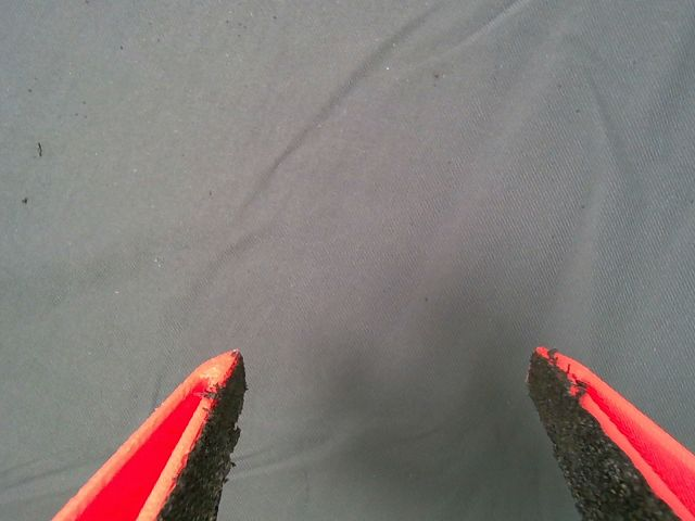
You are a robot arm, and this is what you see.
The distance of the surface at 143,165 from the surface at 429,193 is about 0.119 m.
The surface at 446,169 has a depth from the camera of 0.171 m.
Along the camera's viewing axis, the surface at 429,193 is 0.172 m out.
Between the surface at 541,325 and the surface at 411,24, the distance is 0.135 m.
